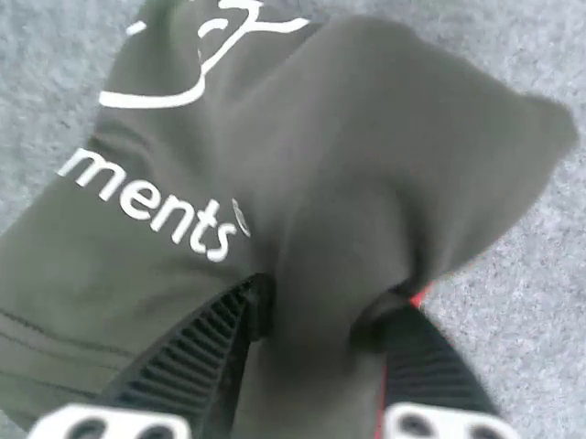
depth of the dark shirt at pixel <274, 146>
a. 2 centimeters b. 15 centimeters c. 4 centimeters d. 8 centimeters
b
which one closer to camera, point <162, 134> or point <561, 244>?
a. point <561, 244> b. point <162, 134>
b
Please report the distance between the lens and point <230, 145>.
a. 15 centimeters b. 25 centimeters
a
Point <561, 244> is how far from point <230, 145>?
a. 133 centimeters b. 71 centimeters c. 20 centimeters d. 38 centimeters
c
Between the dark shirt at pixel <274, 146> and point <162, 134>, how far is it?
a. 17 centimeters b. 4 centimeters c. 8 centimeters
b
Say which is more distant from the camera: point <540, 283> or point <72, 128>.
a. point <72, 128> b. point <540, 283>
b
How far away does point <451, 17> sit from the point where this was shot?
a. 20 centimeters b. 43 centimeters
a
What is the depth value of point <276, 105>?
a. 7 centimeters b. 10 centimeters c. 15 centimeters
c
